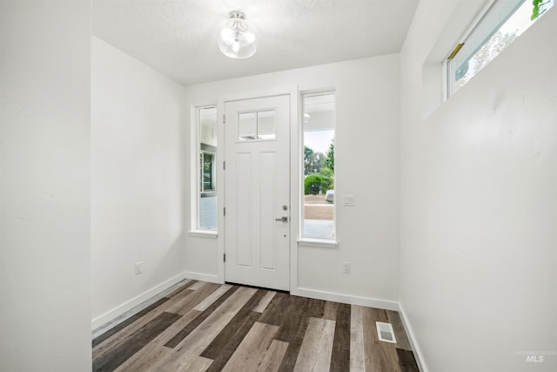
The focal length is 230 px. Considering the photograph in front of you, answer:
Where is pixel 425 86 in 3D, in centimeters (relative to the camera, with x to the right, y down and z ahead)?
(100, -68, 159)

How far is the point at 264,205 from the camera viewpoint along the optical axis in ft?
9.18

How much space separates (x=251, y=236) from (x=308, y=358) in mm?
1428

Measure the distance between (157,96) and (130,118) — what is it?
1.54ft

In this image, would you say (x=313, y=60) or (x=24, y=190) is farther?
(x=313, y=60)

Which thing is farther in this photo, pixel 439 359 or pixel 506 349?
pixel 439 359

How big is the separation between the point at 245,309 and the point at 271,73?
2601 millimetres

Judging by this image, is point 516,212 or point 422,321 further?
point 422,321

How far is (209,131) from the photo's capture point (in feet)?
10.5

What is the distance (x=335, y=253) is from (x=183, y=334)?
162 centimetres

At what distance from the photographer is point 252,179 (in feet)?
9.32

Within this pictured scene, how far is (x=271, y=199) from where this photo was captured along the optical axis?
277cm

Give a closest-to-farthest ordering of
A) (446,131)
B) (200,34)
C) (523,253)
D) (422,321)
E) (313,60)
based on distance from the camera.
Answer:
(523,253)
(446,131)
(422,321)
(200,34)
(313,60)

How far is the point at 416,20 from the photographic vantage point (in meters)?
1.75

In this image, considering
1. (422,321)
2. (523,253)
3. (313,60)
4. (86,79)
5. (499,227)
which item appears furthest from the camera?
(313,60)

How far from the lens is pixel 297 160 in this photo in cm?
266

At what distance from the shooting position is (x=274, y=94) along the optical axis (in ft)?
8.95

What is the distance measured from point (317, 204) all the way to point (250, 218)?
2.71 feet

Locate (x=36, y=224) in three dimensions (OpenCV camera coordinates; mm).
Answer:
(-842, 134, 816)

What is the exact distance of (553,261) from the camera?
0.57 meters

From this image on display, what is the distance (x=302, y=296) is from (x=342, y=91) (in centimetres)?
228

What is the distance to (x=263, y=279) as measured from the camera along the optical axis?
2.80 m

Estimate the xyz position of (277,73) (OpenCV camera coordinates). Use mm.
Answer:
(-15, -1309, 2730)
